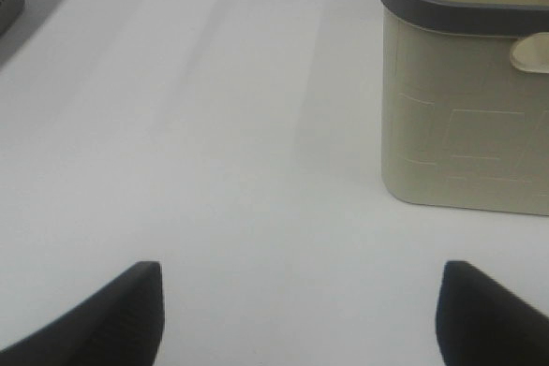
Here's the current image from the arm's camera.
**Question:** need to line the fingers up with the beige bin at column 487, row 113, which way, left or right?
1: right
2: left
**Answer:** 1

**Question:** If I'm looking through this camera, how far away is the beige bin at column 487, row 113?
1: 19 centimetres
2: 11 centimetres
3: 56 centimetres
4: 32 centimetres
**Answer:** 4

